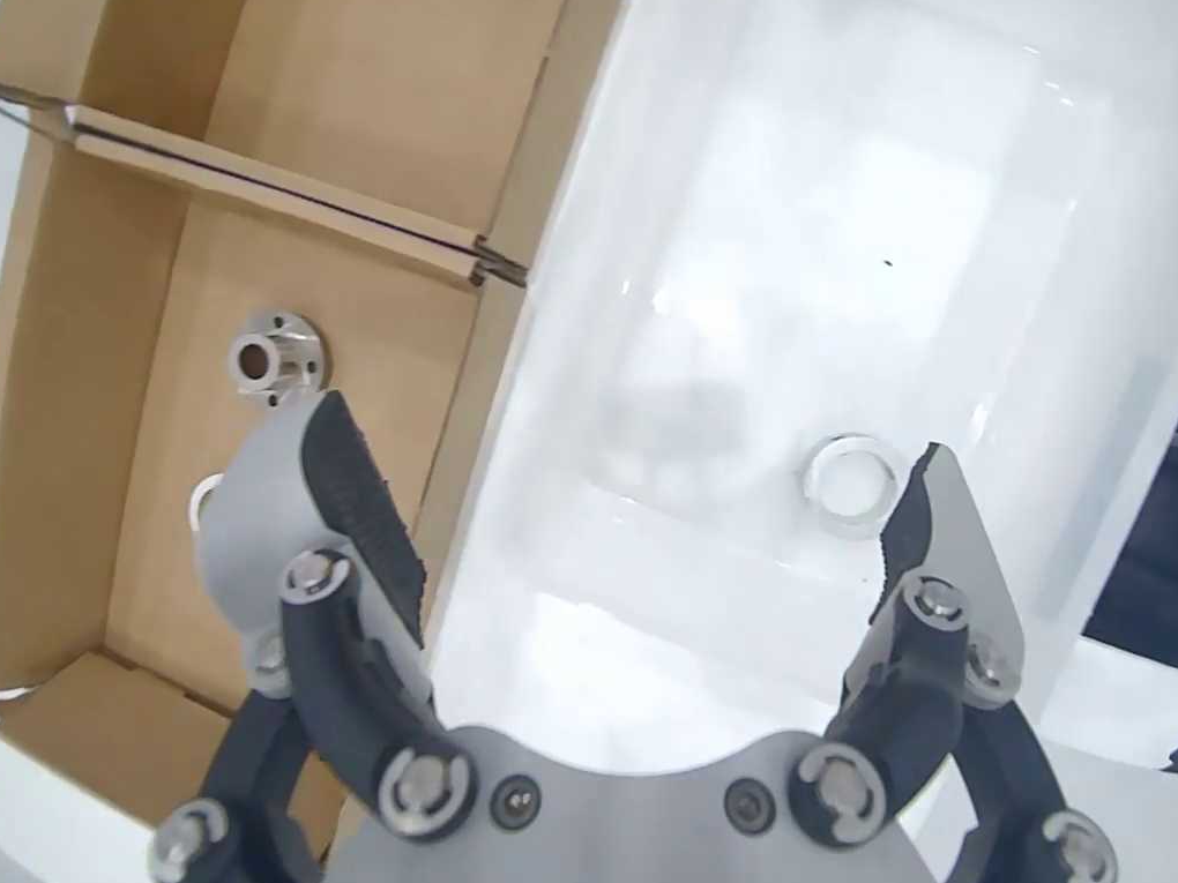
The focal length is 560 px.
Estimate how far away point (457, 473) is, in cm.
25.4
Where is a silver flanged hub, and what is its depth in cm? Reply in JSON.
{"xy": [275, 358], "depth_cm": 27.6}
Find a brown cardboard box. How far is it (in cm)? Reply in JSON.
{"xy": [342, 133], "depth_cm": 28.4}
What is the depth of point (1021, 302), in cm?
25.4
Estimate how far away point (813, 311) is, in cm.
26.4
